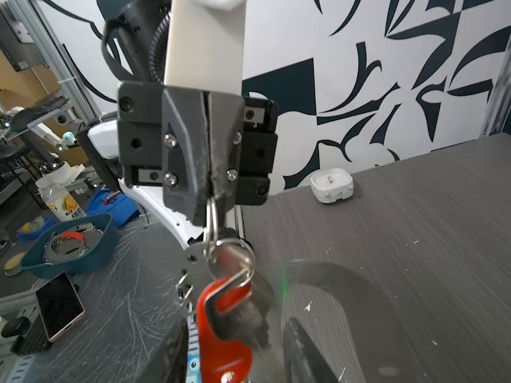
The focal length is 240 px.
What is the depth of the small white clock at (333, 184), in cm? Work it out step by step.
Actual size ~ 9.7 cm
Opposite edges: (312, 190), (352, 180)
Apparent size = sqrt((352 - 312)**2 + (190 - 180)**2) = 41 px
Depth = focal length * actual size / apparent size = 240 * 9.7 / 41 = 56.8 cm
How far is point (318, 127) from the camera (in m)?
0.670
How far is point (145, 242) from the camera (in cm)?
67.6
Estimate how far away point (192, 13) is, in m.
0.128
